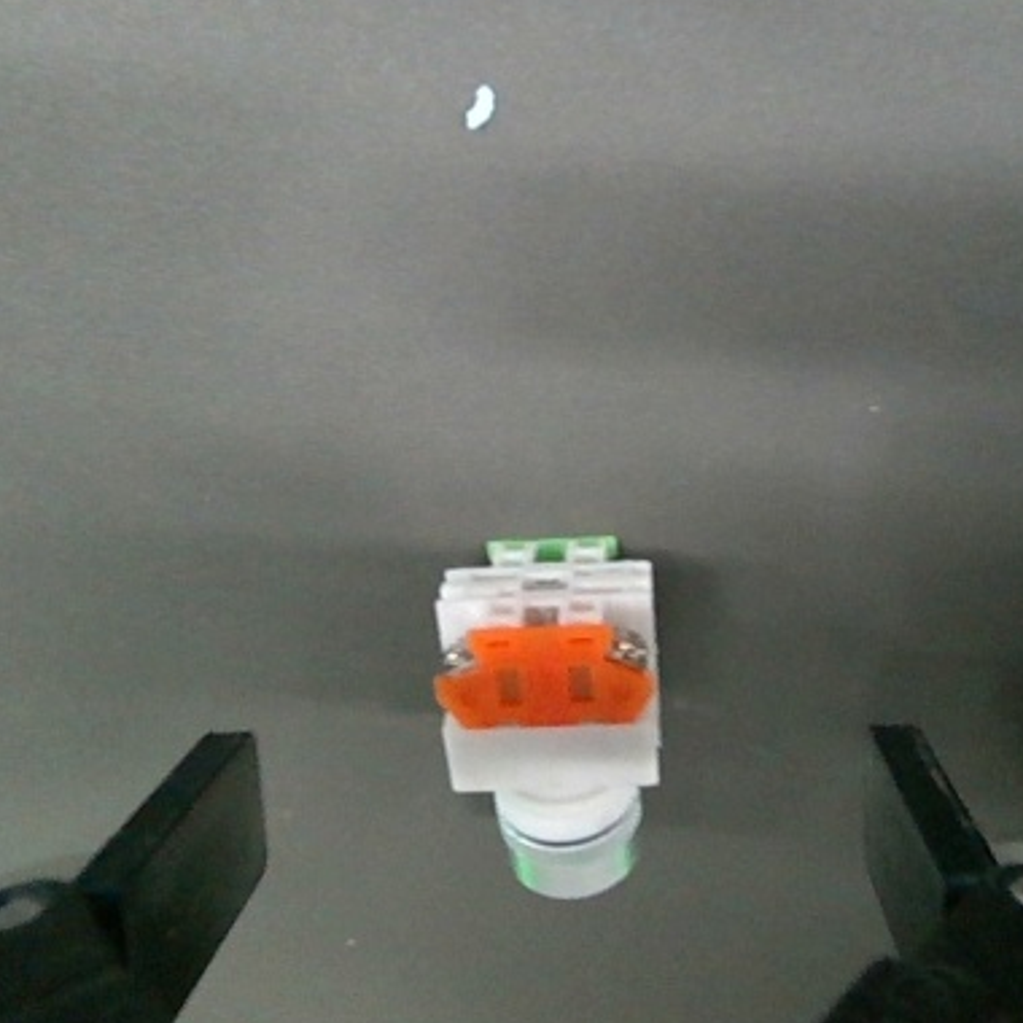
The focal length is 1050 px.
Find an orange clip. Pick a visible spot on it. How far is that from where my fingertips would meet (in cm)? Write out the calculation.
Where the fingertips would meet: pixel (567, 799), depth ≈ 16.4 cm
Orange clip: pixel (531, 674), depth ≈ 17.9 cm
Forward = object depth - fingertip depth = 17.9 - 16.4 = 1.5 cm
Right of the fingertips ≈ -0.7 cm
Down from the fingertips ≈ -1.6 cm
Straight-line distance = sqrt(forward^2 + right^2 + down^2) = sqrt(1.5^2 + (-0.7)^2 + (-1.6)^2) = 2.3 cm
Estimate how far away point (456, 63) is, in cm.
16.3
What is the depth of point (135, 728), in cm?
21.9
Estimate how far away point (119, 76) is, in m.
0.164
